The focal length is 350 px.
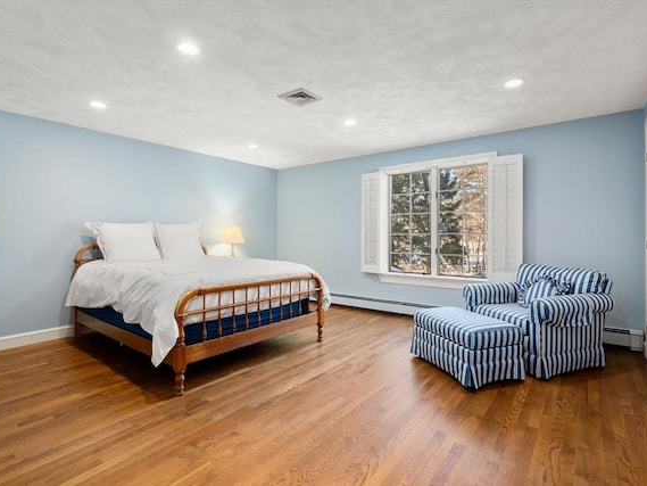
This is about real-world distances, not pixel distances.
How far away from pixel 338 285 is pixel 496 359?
3.22 m

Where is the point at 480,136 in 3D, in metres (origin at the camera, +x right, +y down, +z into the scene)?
(1.91, -1.30, 4.22)

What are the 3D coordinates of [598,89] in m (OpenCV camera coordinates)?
(2.31, -1.29, 2.88)

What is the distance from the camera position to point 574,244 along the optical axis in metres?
3.62

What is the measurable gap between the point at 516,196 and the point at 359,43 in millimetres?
2676

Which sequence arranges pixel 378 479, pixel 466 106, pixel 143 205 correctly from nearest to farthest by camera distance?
1. pixel 378 479
2. pixel 466 106
3. pixel 143 205

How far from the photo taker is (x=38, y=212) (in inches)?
149

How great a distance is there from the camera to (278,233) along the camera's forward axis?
651cm

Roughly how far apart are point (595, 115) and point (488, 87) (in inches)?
60.1

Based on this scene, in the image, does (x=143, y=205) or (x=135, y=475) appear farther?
(x=143, y=205)

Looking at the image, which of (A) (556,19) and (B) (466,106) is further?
(B) (466,106)

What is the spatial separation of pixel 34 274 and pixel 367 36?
4.04 meters

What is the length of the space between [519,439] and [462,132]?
3276 mm

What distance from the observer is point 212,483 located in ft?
5.40

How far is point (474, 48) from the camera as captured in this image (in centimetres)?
228

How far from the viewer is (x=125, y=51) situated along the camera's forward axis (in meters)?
2.38

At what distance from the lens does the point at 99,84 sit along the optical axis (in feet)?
9.55

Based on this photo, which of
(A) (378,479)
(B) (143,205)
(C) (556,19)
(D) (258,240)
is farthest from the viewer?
(D) (258,240)

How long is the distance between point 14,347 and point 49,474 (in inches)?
103

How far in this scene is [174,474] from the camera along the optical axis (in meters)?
1.71

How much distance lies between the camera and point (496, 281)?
4.04 meters

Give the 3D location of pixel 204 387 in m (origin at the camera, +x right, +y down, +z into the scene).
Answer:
(-0.91, 1.10, 2.70)

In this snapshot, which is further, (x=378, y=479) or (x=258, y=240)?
(x=258, y=240)
